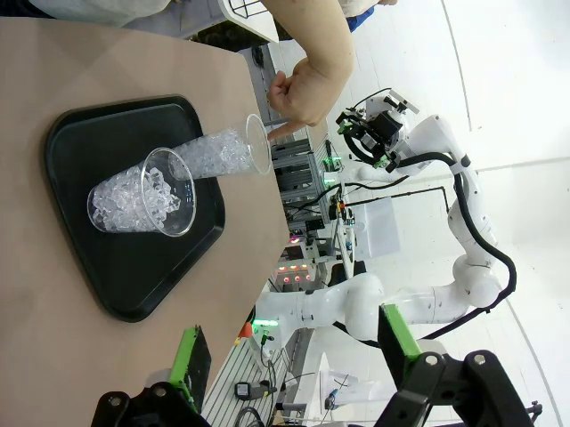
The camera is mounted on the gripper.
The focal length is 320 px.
Query: Checking: how far is the spot at pixel (378, 232) from my camera right now?
A. 8.7 feet
B. 15.4 feet
C. 4.9 feet
Result: A
Query: camera to the spot at pixel (382, 112) distance pls
A. 2.8 feet
B. 4.1 feet
C. 2.0 feet
Result: C
Query: Order the spot at pixel (563, 286) and the spot at pixel (307, 408) by distance to the camera: which is closest?
A. the spot at pixel (307, 408)
B. the spot at pixel (563, 286)
Result: A
Query: Tell me the distance between the camera and the spot at pixel (309, 211).
A. 4.3 feet
B. 2.0 feet
C. 9.5 feet
Result: C
Query: what is distance of the spot at pixel (230, 149) to the camera
A. 0.7 feet
B. 1.4 feet
C. 2.9 feet
Result: B
Query: Guess how far the spot at pixel (433, 266) is from the lens.
A. 7.2 feet
B. 14.1 feet
C. 27.7 feet
Result: B
